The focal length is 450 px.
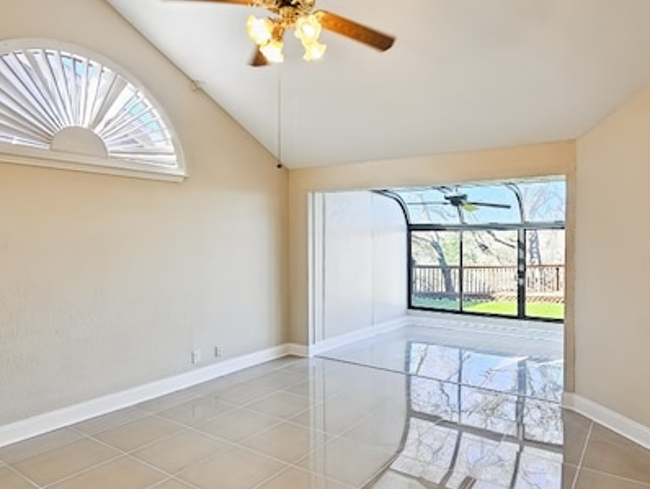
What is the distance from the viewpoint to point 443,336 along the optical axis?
6.78 m

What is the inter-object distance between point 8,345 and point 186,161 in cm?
213

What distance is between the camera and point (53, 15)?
11.8 ft

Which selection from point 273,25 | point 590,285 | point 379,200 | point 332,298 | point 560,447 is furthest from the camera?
point 379,200

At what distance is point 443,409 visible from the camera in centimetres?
364

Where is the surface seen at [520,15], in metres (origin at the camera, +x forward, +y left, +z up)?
(2.87, -1.20, 1.37)

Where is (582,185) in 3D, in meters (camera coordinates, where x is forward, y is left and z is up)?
(3.57, -2.04, 0.45)

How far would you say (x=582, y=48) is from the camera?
294 centimetres

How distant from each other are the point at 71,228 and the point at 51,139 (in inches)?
25.5

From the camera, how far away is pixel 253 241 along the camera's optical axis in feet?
16.9

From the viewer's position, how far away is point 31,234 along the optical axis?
3365 mm

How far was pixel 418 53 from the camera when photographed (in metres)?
3.37

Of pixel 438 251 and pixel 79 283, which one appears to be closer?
pixel 79 283

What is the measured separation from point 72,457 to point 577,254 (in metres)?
3.98

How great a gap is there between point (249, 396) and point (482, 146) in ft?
10.2

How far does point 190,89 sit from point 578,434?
4439mm

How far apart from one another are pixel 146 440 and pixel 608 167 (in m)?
3.90

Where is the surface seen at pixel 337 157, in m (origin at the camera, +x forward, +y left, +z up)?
(5.07, -0.14, 0.92)

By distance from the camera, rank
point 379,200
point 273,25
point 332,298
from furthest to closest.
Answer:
1. point 379,200
2. point 332,298
3. point 273,25

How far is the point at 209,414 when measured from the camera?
3622mm

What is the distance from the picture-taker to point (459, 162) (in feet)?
14.3

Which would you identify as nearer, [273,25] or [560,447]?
[273,25]
